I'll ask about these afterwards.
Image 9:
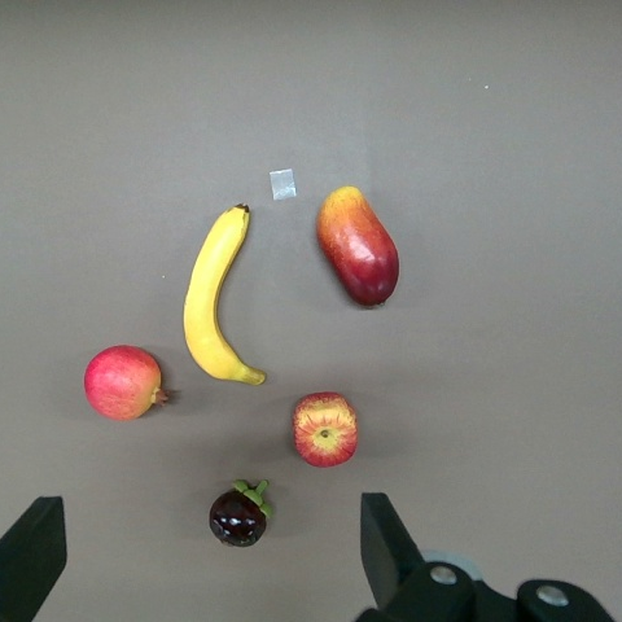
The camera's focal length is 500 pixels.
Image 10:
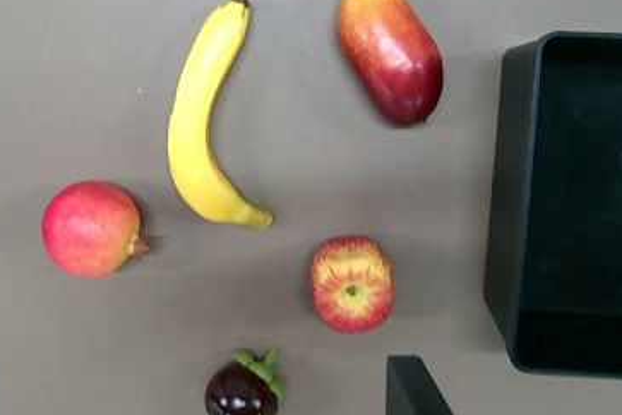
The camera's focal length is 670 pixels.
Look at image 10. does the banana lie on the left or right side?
left
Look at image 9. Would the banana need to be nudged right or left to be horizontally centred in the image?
right
